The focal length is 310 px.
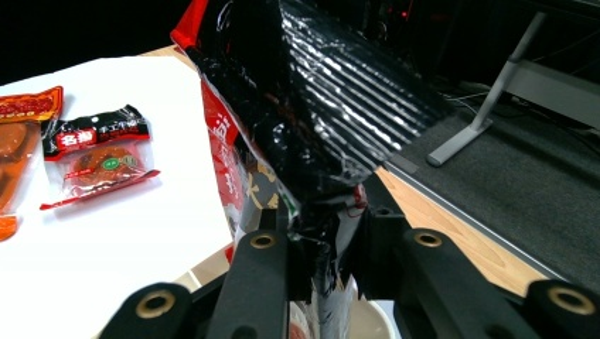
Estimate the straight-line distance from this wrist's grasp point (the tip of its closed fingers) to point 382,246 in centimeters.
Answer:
4.0

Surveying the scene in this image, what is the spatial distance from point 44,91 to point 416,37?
6.084ft

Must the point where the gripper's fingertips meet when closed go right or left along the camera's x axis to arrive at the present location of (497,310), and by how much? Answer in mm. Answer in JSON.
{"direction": "right", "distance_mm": 24}

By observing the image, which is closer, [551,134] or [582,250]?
[582,250]

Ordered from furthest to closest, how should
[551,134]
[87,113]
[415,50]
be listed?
[415,50]
[551,134]
[87,113]

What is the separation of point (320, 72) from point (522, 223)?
1.411 m

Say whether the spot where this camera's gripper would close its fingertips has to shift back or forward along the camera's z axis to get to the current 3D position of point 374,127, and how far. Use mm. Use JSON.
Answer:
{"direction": "back", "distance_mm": 54}

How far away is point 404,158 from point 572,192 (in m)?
0.702

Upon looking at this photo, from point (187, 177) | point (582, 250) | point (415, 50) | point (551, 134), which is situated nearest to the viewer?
point (187, 177)

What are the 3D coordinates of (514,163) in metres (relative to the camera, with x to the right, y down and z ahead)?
(0.986, -0.028, 1.401)

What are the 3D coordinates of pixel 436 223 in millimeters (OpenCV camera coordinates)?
(156, 62, 350)

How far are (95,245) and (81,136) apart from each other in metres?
0.167

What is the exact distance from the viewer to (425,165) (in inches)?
53.91

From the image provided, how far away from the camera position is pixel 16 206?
0.324 m

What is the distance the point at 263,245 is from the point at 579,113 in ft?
5.338

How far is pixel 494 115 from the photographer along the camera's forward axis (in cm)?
165.7

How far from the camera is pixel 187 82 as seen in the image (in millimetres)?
509

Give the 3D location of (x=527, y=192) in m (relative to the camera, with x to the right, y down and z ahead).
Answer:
(0.954, 0.099, 1.278)

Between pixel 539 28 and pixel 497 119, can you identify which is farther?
pixel 497 119

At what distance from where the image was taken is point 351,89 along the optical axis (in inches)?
2.44

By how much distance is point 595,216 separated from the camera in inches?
47.56

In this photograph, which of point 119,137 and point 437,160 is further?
point 437,160

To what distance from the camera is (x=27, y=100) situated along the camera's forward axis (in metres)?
0.438

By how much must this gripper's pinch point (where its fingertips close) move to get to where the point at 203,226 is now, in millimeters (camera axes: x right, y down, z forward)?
(-109, 53, 207)

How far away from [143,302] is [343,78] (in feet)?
0.193

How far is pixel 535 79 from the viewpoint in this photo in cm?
125.9

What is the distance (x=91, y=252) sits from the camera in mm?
294
